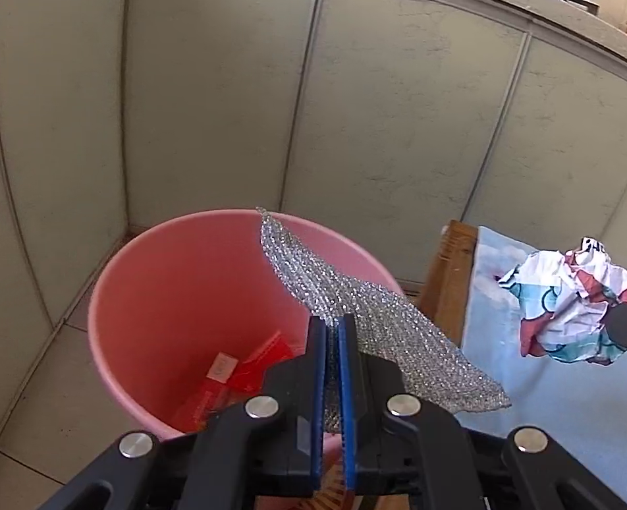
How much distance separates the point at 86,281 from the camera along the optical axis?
2.575 feet

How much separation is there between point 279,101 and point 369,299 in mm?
664

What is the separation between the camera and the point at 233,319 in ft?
1.314

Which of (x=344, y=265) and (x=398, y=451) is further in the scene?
(x=344, y=265)

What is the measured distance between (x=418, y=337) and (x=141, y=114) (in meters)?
0.815

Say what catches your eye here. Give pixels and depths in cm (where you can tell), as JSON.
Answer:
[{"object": "silver mesh scouring cloth", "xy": [374, 325]}, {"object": "pink bin", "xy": [151, 307], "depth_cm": 30.9}]

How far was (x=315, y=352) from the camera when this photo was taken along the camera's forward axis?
10.5cm

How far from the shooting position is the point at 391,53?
658 millimetres

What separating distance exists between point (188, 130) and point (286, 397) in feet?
2.629

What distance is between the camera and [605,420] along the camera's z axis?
0.777 feet

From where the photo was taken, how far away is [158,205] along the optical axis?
91.4 centimetres

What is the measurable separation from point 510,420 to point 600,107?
749 mm

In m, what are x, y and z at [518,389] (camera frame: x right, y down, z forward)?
(0.146, 0.099, 0.255)

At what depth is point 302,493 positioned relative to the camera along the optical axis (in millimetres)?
69

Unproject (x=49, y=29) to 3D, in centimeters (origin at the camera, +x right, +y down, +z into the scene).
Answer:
(-40.5, -32.7, 44.5)

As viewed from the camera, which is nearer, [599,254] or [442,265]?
[599,254]

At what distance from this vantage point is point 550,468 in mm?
57

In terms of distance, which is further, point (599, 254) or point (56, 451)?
point (56, 451)
